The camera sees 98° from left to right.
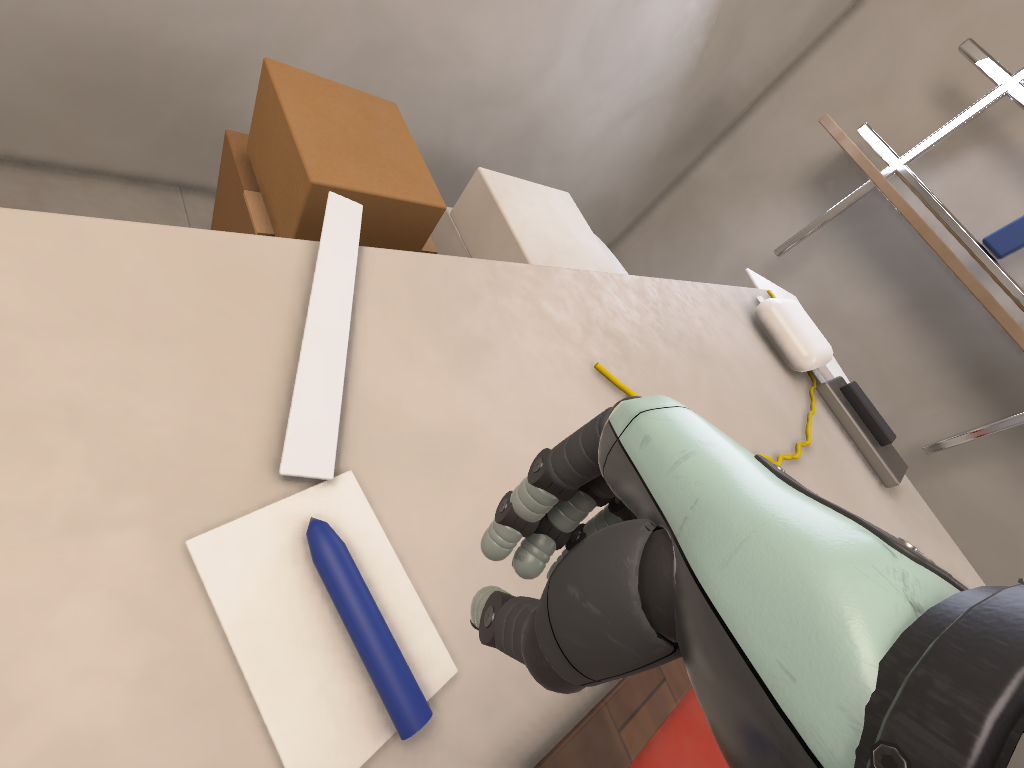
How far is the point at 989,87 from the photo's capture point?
5.054 ft

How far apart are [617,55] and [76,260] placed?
1.707m

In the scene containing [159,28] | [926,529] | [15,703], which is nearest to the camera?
[15,703]

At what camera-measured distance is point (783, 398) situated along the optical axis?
3.458 ft

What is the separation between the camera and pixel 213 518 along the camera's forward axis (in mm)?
308

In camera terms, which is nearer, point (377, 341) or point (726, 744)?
point (726, 744)

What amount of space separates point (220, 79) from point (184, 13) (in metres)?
0.144

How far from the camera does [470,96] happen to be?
1426 mm

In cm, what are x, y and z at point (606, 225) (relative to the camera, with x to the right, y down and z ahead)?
(51.8, -86.9, 245.5)

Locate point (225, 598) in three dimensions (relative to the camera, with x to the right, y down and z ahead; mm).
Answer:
(-184, 138, 287)

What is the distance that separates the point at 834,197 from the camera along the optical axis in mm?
1882

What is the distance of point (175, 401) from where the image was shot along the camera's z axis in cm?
33.1

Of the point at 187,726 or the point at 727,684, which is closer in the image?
the point at 727,684

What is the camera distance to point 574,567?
0.102 m

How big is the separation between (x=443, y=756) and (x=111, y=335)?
0.386 m

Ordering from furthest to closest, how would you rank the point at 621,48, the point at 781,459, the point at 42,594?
the point at 621,48, the point at 781,459, the point at 42,594

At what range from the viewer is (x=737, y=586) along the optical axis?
0.071 m

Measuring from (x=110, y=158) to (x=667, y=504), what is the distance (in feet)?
5.320

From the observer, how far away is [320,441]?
14.43 inches

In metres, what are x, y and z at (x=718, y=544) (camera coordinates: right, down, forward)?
(0.036, 0.028, 0.078)

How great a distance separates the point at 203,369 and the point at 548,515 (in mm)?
313

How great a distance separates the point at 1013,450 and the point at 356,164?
2.289 m

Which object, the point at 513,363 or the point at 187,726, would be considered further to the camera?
the point at 513,363
